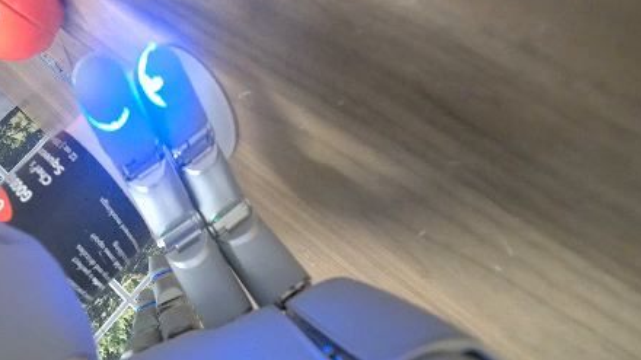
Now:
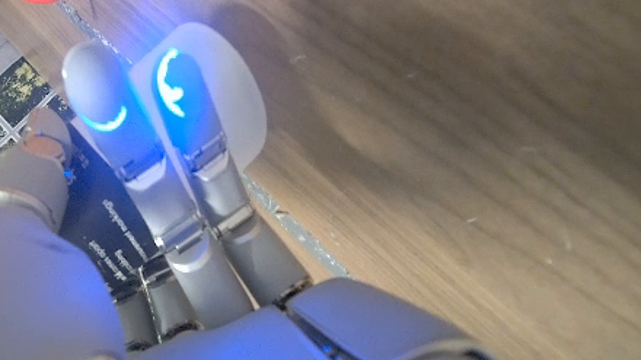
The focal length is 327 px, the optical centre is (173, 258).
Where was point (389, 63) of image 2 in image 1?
[321, 92]
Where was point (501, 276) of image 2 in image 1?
[460, 285]
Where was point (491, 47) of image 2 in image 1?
[400, 74]
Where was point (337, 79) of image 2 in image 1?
[281, 109]
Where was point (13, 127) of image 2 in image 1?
[8, 171]
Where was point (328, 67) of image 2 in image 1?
[272, 99]
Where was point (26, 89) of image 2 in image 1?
[21, 136]
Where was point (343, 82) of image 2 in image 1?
[286, 112]
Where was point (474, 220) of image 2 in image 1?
[424, 233]
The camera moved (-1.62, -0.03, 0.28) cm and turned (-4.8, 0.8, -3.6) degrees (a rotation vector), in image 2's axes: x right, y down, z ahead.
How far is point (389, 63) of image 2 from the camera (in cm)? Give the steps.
Same point in image 1: (321, 92)
Lens distortion: small, but non-square pixels can throw off triangulation
Depth ~ 10.0 cm
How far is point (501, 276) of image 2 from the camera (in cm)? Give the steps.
Same point in image 1: (460, 285)
Lens distortion: small
With the camera's turn undone = (460, 285) rotated by (4.8, -0.8, 3.6) degrees = (449, 275)
Disparity in x = 449 - 501 = -52 px
Pixels from centre = 449 - 173 = 276 px
Depth = (focal length * move right - pixels from centre * move ahead) / disparity = (327 * (-1.62) - 276 * 0.28) / (-52) = (-529.74 - 77.28) / (-52) = -607.02 / (-52) = 11.7 cm
